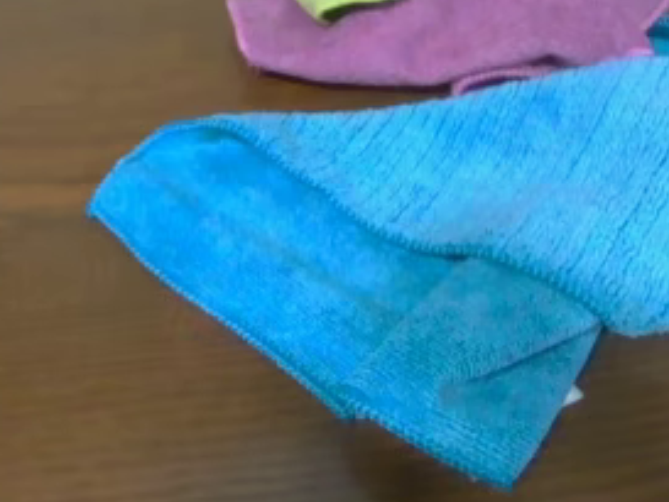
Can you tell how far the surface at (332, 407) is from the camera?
10.1 inches
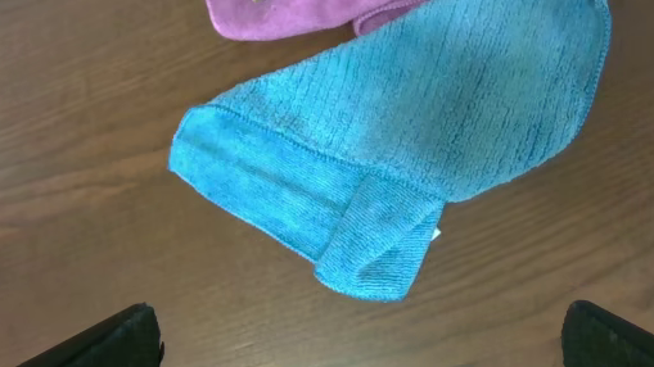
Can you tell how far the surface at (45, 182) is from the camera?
13.3 inches
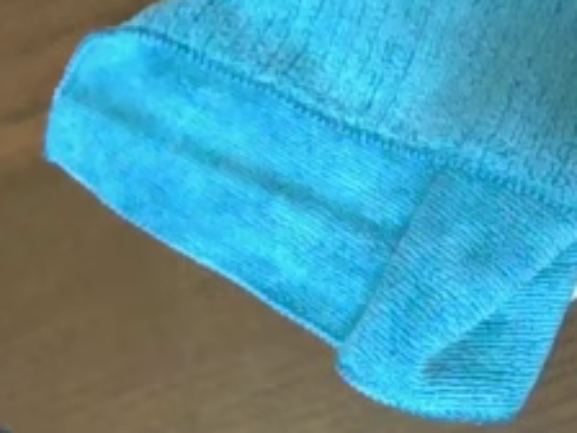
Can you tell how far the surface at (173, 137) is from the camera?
11.7 inches
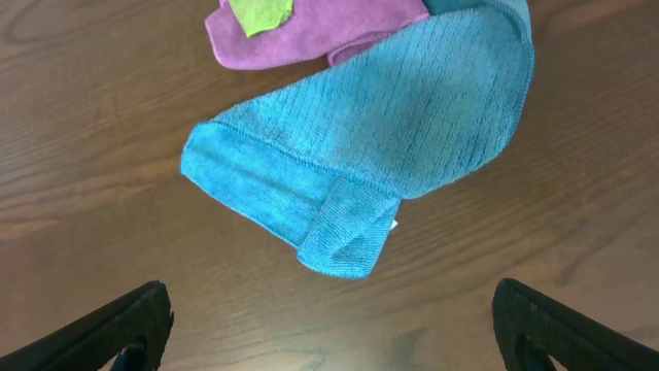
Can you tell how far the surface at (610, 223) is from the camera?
9.2 inches
